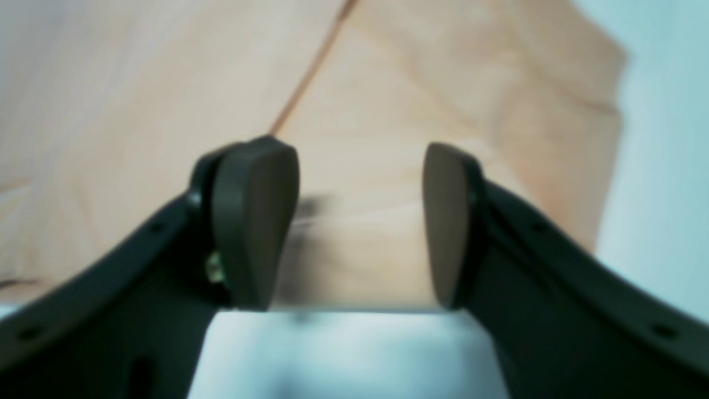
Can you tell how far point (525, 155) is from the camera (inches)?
5.7
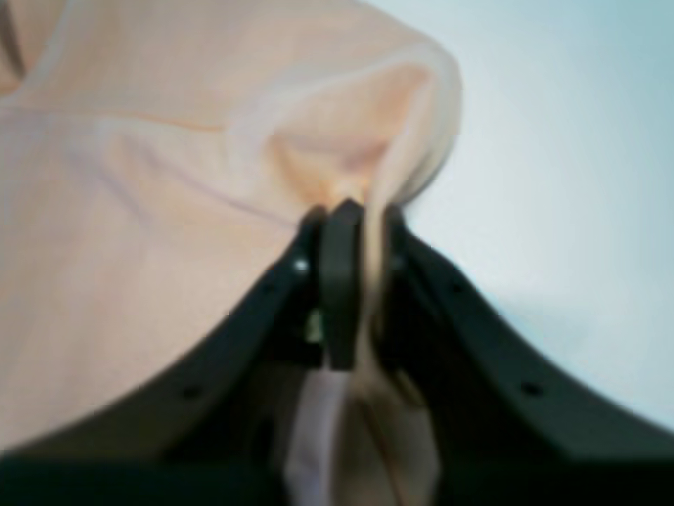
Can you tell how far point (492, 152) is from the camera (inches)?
5.5
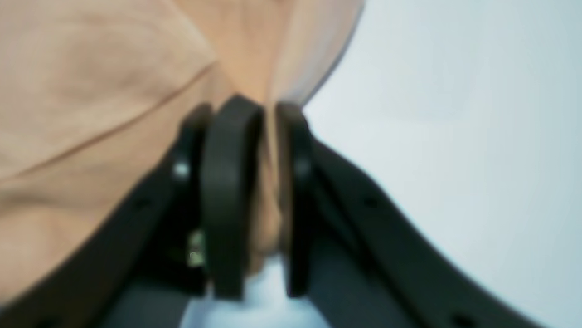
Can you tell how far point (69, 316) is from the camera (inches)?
2.3
